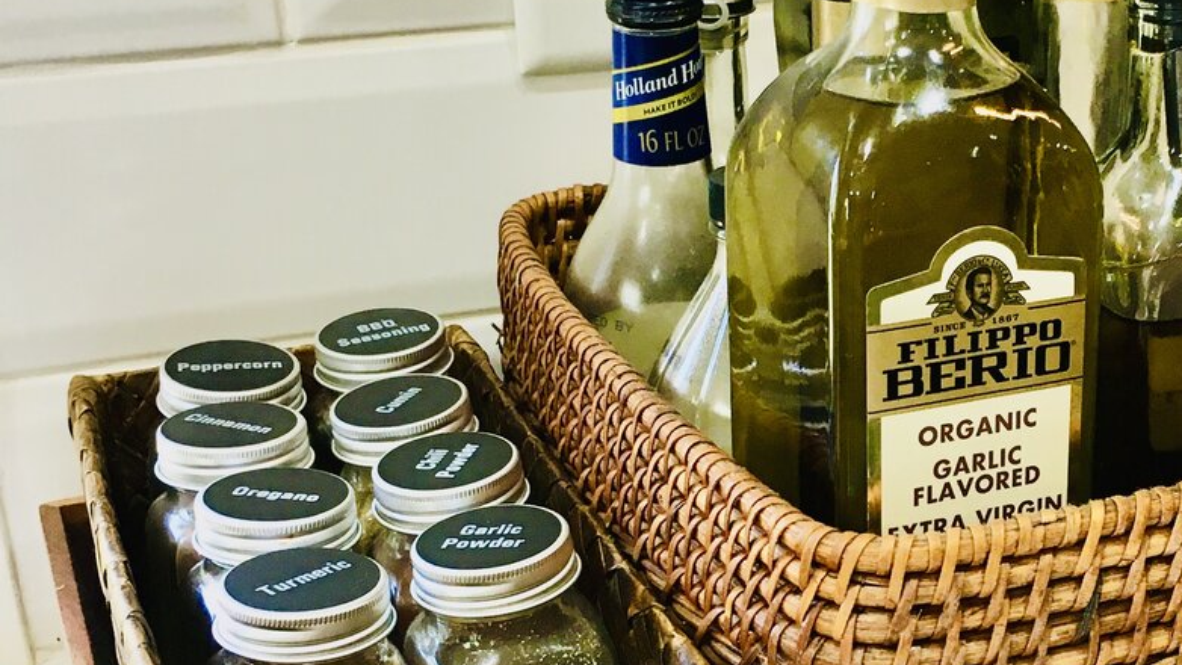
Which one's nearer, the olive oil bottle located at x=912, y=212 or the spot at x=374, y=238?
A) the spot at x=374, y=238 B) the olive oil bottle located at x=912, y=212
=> B) the olive oil bottle located at x=912, y=212
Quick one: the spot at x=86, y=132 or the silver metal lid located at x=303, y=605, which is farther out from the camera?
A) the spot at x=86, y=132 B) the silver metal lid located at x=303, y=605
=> A) the spot at x=86, y=132
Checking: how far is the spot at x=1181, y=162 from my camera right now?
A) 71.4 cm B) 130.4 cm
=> A) 71.4 cm
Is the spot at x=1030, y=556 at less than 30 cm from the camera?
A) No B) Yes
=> A) No
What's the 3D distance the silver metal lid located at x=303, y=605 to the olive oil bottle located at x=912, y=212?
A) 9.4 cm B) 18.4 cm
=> B) 18.4 cm
